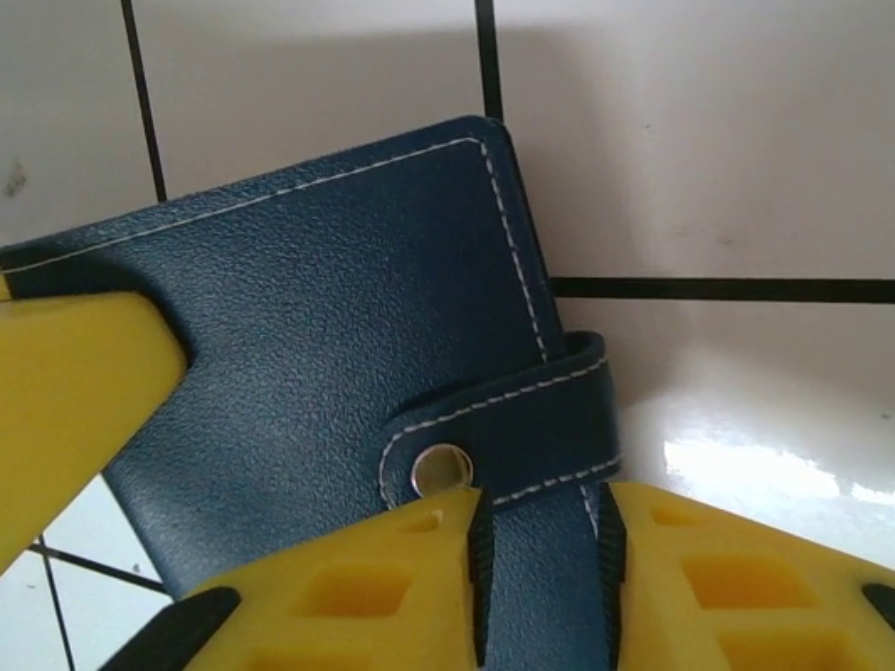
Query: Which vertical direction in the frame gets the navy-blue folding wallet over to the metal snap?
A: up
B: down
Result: B
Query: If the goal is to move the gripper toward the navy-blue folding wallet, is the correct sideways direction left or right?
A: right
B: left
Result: B
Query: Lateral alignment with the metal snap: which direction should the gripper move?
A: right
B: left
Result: B
